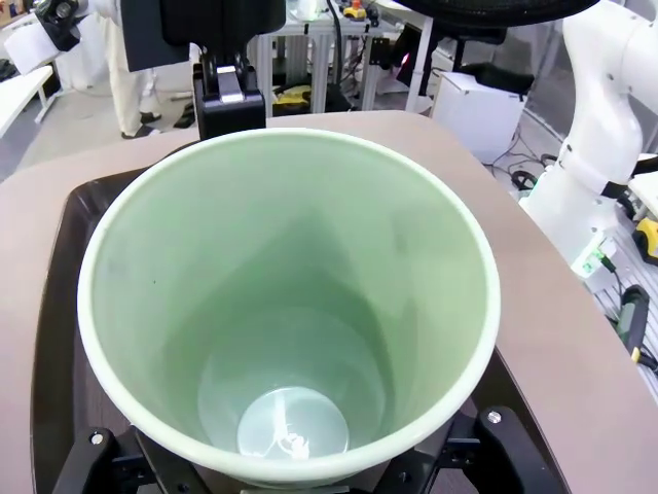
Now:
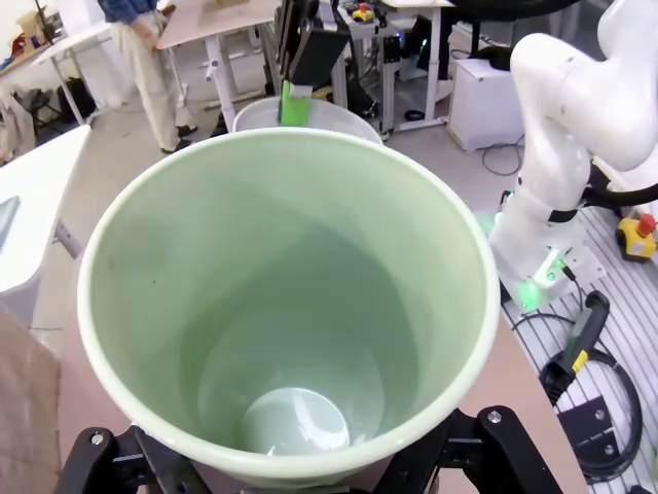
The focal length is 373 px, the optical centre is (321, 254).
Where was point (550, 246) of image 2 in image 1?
[596, 228]
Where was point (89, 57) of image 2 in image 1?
hidden
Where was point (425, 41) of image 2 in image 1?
[407, 55]
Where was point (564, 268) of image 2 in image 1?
[603, 258]
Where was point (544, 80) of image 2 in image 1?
[607, 34]
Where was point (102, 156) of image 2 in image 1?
[59, 136]
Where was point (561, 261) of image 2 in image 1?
[599, 251]
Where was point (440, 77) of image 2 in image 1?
[420, 92]
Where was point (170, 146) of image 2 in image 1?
[131, 131]
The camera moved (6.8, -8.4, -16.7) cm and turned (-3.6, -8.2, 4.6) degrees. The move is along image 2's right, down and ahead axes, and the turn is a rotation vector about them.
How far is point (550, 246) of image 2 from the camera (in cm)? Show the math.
In image 1: (596, 228)
Lens distortion: too large to triangulate
Depth ≈ 53.8 cm
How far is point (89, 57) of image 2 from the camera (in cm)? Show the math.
In image 1: hidden, so can't triangulate
Depth ≈ 252.2 cm
